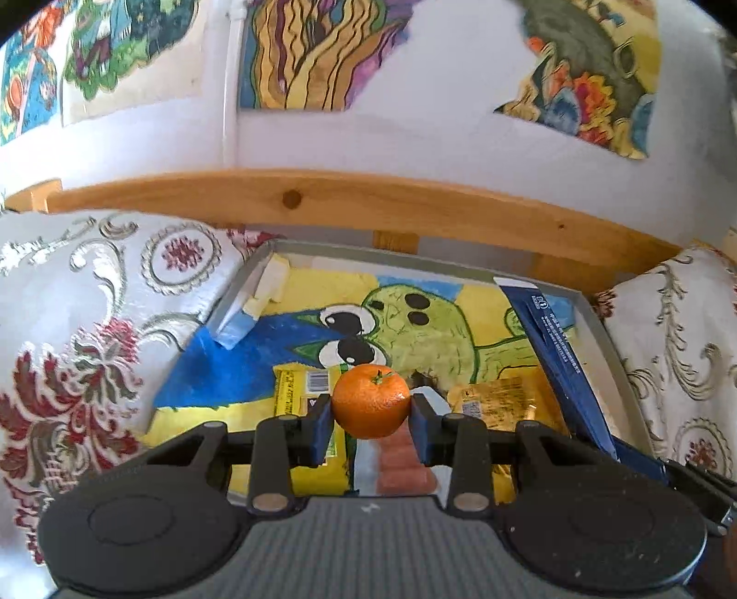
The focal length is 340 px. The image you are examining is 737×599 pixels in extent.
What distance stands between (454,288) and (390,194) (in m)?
0.12

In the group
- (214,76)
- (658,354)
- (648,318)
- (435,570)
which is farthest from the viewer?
(214,76)

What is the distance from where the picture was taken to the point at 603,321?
11.73 inches

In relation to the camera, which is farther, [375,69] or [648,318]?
[375,69]

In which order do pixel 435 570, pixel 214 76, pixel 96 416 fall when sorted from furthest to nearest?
1. pixel 214 76
2. pixel 96 416
3. pixel 435 570

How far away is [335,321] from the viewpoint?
0.30m

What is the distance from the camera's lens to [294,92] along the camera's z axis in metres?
0.30

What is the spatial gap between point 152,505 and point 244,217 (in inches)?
12.38

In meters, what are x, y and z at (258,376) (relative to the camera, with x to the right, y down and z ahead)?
(-0.086, 0.043, 0.248)

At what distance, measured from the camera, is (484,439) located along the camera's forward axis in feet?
0.28

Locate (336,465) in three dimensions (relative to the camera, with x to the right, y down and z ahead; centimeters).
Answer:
(-2.1, 8.9, 19.4)

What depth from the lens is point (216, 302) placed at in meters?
0.26

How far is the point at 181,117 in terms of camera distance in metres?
0.31

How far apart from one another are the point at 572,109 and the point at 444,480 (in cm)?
41.7

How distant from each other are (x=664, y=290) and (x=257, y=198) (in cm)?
43.1

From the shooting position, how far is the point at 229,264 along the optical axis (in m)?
0.28

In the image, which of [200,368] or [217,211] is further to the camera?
[217,211]

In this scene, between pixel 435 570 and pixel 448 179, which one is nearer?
pixel 435 570

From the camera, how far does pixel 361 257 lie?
341 mm

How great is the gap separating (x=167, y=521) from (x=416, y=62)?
1.324 feet

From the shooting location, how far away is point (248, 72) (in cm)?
28.5

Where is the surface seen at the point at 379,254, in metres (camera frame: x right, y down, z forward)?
(0.008, -0.065, 0.338)

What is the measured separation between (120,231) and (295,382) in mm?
197
